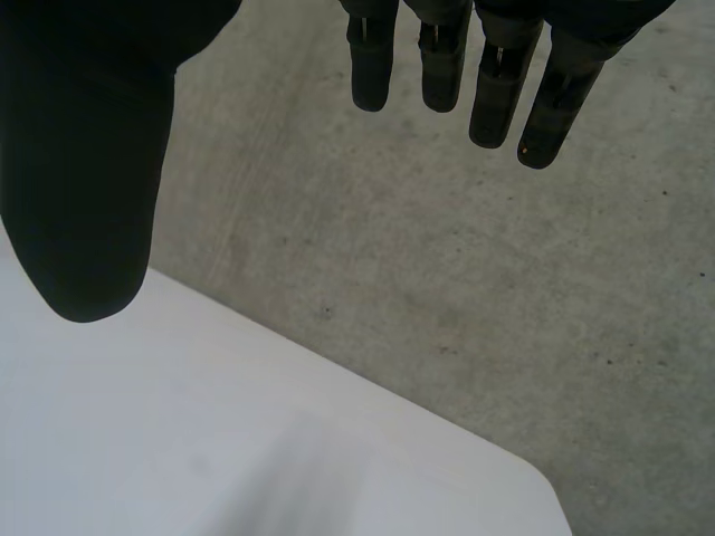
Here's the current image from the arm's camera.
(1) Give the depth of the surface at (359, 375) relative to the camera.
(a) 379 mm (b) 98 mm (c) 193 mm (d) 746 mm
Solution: (d)
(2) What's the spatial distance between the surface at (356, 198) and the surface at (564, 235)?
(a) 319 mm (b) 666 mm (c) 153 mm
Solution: (a)
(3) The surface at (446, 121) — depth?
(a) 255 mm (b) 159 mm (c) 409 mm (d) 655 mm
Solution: (d)
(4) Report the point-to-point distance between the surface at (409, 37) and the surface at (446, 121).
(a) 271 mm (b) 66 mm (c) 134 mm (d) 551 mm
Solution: (c)
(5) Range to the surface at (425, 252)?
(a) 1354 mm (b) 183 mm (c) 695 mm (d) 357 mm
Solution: (c)
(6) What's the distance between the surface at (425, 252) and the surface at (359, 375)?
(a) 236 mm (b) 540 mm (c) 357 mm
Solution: (a)
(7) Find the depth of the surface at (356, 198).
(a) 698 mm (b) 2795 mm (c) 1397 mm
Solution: (a)
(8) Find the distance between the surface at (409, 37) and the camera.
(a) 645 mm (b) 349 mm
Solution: (a)
